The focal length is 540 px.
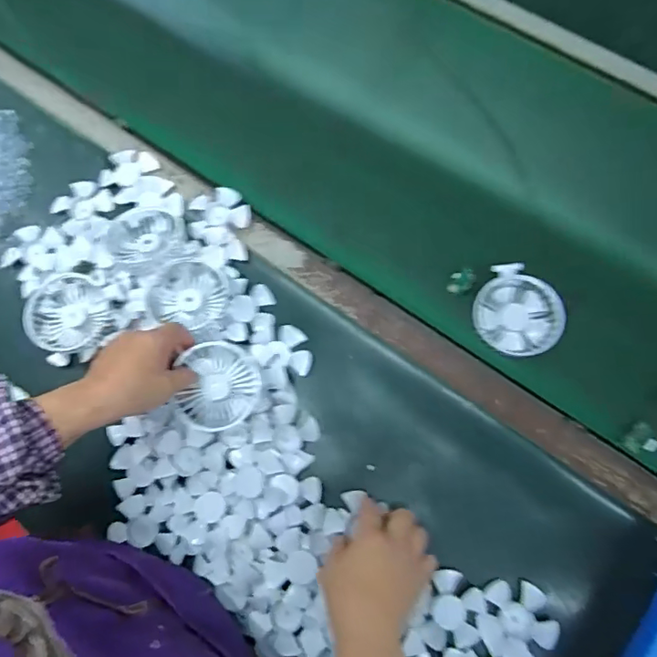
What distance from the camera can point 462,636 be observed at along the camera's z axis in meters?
0.55

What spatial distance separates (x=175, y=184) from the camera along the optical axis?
71.0 cm

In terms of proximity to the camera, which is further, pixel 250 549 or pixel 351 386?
pixel 351 386

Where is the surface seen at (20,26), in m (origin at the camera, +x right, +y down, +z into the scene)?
(-0.479, -0.469, 0.843)

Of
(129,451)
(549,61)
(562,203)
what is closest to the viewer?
(129,451)

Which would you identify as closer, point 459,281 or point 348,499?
point 348,499

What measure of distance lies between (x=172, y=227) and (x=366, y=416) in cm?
33.9

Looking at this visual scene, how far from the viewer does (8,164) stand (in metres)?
0.73

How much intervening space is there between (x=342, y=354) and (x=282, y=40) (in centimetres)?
52.4

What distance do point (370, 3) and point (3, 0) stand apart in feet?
1.93

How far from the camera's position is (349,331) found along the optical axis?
2.089 feet

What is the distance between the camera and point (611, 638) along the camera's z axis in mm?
544

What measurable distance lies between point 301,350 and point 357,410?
9.3 cm

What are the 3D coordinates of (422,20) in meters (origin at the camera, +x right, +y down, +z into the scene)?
(0.133, -0.438, 0.770)

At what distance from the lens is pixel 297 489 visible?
0.58 meters

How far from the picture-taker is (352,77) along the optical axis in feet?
2.53

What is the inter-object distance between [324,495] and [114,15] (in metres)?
0.76

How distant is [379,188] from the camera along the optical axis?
0.71 meters

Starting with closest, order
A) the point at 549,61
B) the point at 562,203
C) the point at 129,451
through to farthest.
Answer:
the point at 129,451 → the point at 562,203 → the point at 549,61

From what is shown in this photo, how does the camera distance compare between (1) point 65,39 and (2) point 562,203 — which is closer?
(2) point 562,203

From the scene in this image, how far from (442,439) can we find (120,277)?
423 millimetres

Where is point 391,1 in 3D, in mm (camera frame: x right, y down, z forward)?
(92, -473, 784)

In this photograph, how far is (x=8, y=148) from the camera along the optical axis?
2.444 feet
